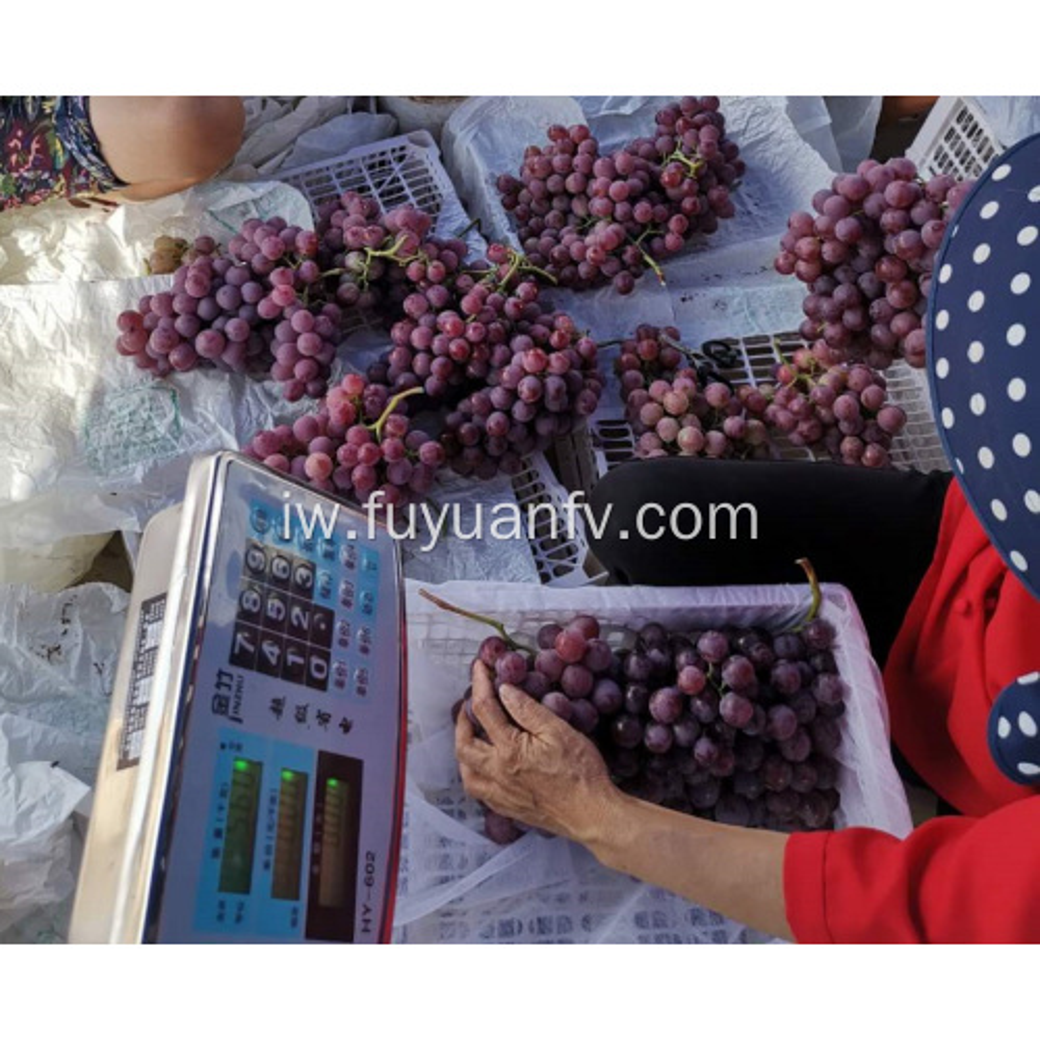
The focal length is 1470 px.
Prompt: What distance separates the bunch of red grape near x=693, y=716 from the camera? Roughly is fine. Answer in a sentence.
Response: The distance from the camera to the bunch of red grape near x=693, y=716 is 108 centimetres.

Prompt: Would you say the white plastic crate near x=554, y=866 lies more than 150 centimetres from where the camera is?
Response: No

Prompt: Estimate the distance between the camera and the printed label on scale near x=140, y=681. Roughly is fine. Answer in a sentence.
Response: Looking through the camera, the printed label on scale near x=140, y=681 is about 80 centimetres away.

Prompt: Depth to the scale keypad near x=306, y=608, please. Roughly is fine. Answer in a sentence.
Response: From the viewpoint of this photo, the scale keypad near x=306, y=608 is 87 centimetres away.

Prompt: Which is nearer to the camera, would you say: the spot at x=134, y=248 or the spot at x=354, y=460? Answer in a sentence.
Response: Of the spot at x=134, y=248 and the spot at x=354, y=460, the one in front from the camera's view is the spot at x=354, y=460.

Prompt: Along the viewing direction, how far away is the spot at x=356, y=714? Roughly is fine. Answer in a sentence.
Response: The camera sees the spot at x=356, y=714 at a depth of 87 centimetres.

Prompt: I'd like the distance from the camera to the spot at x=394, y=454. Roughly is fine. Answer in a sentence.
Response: The z-distance from the camera to the spot at x=394, y=454 is 124 centimetres.

